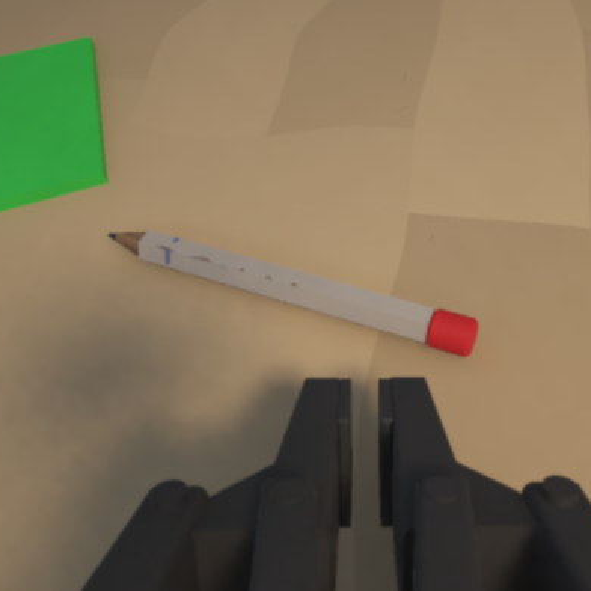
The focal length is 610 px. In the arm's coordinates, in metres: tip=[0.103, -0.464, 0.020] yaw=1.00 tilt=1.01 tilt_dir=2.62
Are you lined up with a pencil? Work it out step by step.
Pencil: pixel (308, 291)
Going straight down, the gripper lands at: (373, 474)
Offset right in the image ≈ -0.015 m
Offset up in the image ≈ 0.046 m
Image right, in the arm's axes = (cos(yaw), sin(yaw)) = (cos(1.00), sin(1.00)) = (0.540, 0.841)
Image up, in the arm's axes = (-sin(yaw), cos(yaw)) = (-0.841, 0.540)
Move = offset right × image right + offset up × image up = -0.015 × (0.540, 0.841) + 0.046 × (-0.841, 0.540) = (-0.047, 0.012) m
Goal = tip + move = (0.103, -0.464) + (-0.047, 0.012) = (0.056, -0.452) m
Length of the move = √((-0.047)² + 0.012²) = 0.049 m
Lined up (within 0.02 m)? 0.049 ≥ 0.02, so no
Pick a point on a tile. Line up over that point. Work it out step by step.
Tile: pixel (26, 128)
Going straight down, the gripper lands at: (373, 474)
Offset right in the image ≈ -0.124 m
Offset up in the image ≈ 0.132 m
Image right, in the arm's axes = (cos(yaw), sin(yaw)) = (cos(1.00), sin(1.00)) = (0.540, 0.841)
Image up, in the arm's axes = (-sin(yaw), cos(yaw)) = (-0.841, 0.540)
Move = offset right × image right + offset up × image up = -0.124 × (0.540, 0.841) + 0.132 × (-0.841, 0.540) = (-0.178, -0.033) m
Goal = tip + move = (0.103, -0.464) + (-0.178, -0.033) = (-0.075, -0.497) m
Length of the move = √((-0.178)² + (-0.033)²) = 0.181 m
Lined up already (within 0.02 m)? 0.181 ≥ 0.02, so no
